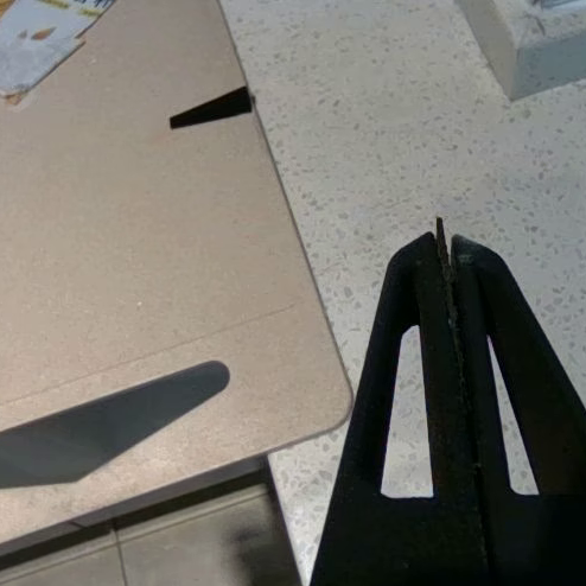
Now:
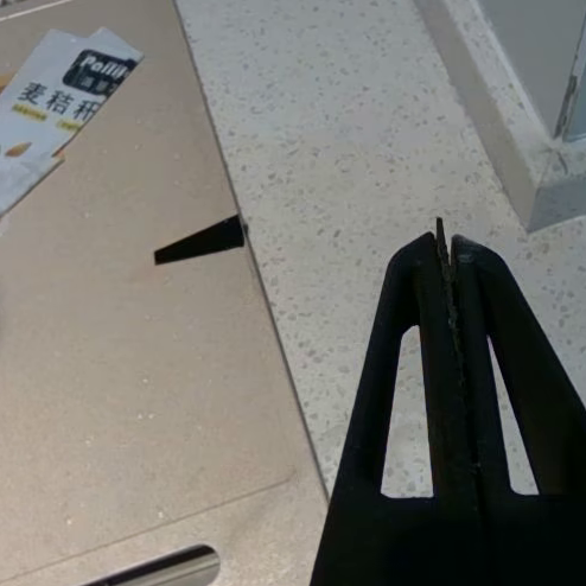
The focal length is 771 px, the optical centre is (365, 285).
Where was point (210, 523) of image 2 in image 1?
[221, 343]
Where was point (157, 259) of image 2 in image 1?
[172, 124]
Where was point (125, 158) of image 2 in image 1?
[142, 40]
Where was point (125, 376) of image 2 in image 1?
[143, 223]
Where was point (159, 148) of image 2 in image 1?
[174, 32]
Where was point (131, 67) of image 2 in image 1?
out of view
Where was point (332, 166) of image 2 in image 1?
[333, 46]
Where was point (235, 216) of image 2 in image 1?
[243, 87]
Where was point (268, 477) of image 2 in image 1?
[274, 304]
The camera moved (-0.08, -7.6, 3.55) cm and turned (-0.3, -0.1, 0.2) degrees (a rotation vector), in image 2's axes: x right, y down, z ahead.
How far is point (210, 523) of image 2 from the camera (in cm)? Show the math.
In image 1: (221, 343)
Lens distortion: small
With the camera's turn undone = (221, 343) rotated by (0.3, 0.1, -0.2) degrees = (223, 339)
Shift in y = 339 - 523 = -184 px
Pixels from centre = 339 - 285 = 54 px
Depth = (focal length * move down - pixels from centre * move ahead) / shift = (771 * (-7.6) - 54 * 3.55) / (-184) = (-5859.6 - 191.7) / (-184) = -6051.3 / (-184) = 32.9 cm
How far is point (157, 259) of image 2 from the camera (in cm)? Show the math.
In image 1: (172, 124)
Lens distortion: small
With the camera's turn undone = (172, 124) rotated by (0.3, 0.1, -0.2) degrees = (173, 121)
Shift in y = 121 - 259 = -138 px
Pixels from centre = 121 - 285 = -164 px
Depth = (focal length * move down - pixels from centre * move ahead) / shift = (771 * (-7.6) - (-164) * 3.55) / (-138) = (-5859.6 - (-582.2)) / (-138) = -5277.4 / (-138) = 38.2 cm
